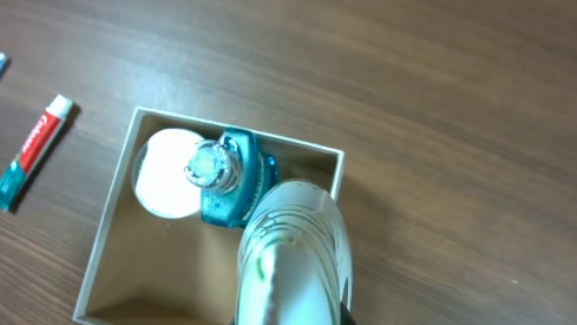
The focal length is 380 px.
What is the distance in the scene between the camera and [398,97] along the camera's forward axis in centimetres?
41.5

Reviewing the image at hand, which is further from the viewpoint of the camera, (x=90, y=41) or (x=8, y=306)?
(x=90, y=41)

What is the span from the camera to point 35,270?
0.43 m

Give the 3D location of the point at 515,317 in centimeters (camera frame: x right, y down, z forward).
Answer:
(22.1, 15.0, 35.7)

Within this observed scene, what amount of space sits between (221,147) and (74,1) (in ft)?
1.26

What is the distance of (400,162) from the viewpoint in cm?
40.0

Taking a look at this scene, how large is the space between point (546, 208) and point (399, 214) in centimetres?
14.7

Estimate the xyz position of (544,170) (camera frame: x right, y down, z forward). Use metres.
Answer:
(0.262, 0.008, 0.380)

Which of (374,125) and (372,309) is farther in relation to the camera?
(374,125)

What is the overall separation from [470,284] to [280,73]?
0.980 ft

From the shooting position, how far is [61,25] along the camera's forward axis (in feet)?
1.60

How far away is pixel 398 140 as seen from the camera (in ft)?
1.33

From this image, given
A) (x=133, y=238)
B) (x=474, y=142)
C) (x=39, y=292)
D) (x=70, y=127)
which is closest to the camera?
(x=133, y=238)

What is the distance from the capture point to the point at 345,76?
42.7 centimetres

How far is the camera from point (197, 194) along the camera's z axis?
0.34 m

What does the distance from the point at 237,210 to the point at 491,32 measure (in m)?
0.34

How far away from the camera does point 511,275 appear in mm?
364

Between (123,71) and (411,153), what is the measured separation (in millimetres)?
345

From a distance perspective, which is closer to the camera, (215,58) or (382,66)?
(382,66)

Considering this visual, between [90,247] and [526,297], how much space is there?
18.02 inches

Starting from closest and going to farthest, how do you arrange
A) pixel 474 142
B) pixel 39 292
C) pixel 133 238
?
pixel 133 238 < pixel 474 142 < pixel 39 292

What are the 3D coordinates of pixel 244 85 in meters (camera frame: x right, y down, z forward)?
(-0.049, -0.087, 0.440)

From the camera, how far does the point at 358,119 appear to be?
0.41 meters
